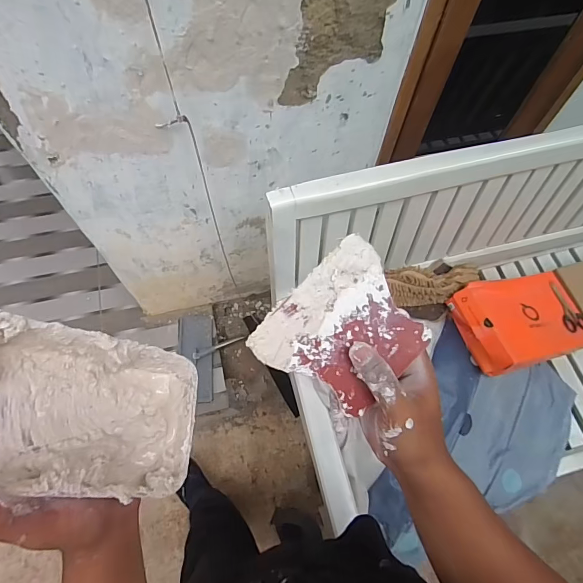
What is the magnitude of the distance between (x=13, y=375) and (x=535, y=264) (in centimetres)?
144.2

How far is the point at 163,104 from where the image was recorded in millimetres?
706

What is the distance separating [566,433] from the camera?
1045mm

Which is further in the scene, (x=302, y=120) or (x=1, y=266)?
(x=1, y=266)

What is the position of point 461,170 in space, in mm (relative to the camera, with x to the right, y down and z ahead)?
(359, -256, 815)

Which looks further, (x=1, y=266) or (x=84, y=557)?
(x=1, y=266)

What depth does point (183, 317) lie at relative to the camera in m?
1.519

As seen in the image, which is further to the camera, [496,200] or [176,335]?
[176,335]

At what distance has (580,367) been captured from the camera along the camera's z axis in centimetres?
113.4

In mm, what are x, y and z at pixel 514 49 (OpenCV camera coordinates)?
(645, -702, 1116)

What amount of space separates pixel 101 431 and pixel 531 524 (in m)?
1.583

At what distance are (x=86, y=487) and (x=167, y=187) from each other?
30.19 inches

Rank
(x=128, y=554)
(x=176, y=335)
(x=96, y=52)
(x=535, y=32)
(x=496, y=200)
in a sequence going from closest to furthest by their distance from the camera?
(x=128, y=554) < (x=96, y=52) < (x=496, y=200) < (x=535, y=32) < (x=176, y=335)

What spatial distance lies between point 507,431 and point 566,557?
0.753 m

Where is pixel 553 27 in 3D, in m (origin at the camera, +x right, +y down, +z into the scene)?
(0.691, -0.696, 1.018)

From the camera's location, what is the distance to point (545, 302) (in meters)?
1.065

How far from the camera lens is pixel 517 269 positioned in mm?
1278

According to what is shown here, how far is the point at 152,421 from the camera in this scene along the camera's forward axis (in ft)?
1.087

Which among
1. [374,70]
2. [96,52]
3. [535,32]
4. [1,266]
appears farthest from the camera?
[1,266]

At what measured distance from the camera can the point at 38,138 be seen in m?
0.713

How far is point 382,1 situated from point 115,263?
3.051 ft

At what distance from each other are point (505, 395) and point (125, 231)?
109.2 cm

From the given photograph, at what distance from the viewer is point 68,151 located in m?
0.755
